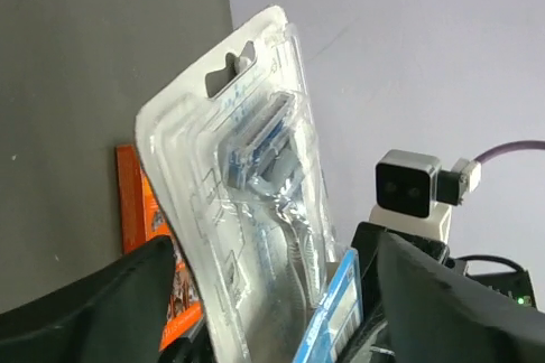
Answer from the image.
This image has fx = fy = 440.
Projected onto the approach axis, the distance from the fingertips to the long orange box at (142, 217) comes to 0.129 meters.
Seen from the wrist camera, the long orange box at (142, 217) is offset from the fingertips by 0.107 meters to the left.
